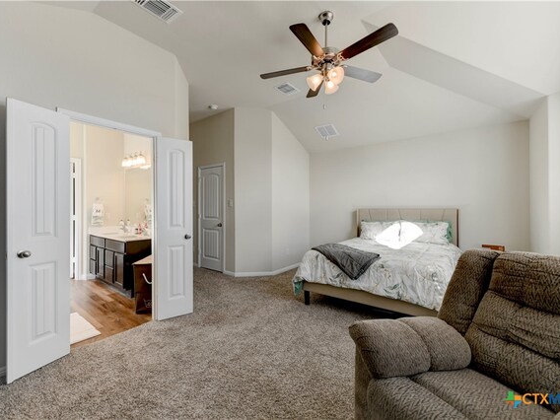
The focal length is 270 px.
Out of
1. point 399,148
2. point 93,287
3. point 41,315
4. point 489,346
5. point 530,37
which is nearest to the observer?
point 489,346

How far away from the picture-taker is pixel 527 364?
1161 mm

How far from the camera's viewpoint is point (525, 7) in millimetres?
2281

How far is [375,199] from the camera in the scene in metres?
5.21

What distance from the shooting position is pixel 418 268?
8.93ft

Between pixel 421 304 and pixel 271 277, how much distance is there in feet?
8.46

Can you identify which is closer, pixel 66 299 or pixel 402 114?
pixel 66 299

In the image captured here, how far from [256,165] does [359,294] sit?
9.33ft

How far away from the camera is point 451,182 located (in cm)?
450

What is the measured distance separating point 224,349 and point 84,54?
295 cm

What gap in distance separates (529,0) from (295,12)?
75.4 inches

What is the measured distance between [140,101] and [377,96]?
3.22 metres

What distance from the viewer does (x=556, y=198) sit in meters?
3.08

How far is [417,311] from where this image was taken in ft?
8.89

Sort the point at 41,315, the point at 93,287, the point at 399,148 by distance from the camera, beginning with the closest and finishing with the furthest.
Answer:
the point at 41,315 < the point at 93,287 < the point at 399,148

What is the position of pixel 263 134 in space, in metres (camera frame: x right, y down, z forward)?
(-0.30, -1.37, 4.86)

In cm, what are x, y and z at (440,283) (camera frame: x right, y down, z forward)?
(153, 70, 261)

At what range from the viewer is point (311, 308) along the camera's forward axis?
10.9 ft

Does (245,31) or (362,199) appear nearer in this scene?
(245,31)

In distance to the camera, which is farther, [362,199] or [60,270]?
[362,199]

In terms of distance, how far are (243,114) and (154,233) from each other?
2.83 metres

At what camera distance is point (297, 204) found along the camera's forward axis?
5.63 metres

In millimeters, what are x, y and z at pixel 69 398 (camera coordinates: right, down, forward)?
(-1359, 1219, 1697)
